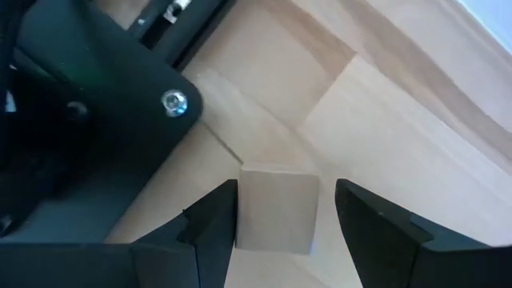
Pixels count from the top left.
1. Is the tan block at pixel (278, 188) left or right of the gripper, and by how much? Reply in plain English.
Roughly 0.1 inches left for the tan block at pixel (278, 188).
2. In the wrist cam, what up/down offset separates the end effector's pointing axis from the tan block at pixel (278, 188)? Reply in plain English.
Moving 0.3 inches up aligns it.
